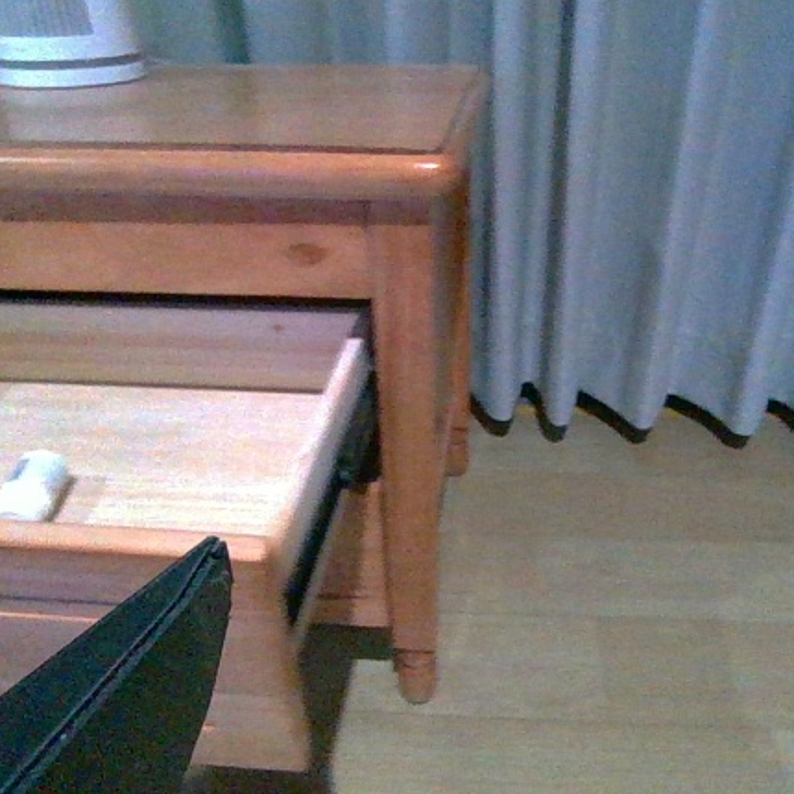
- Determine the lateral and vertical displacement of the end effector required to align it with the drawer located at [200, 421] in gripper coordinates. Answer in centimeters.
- 18.6 centimeters left / 18.7 centimeters down
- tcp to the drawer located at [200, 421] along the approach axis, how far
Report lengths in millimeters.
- 340 millimeters
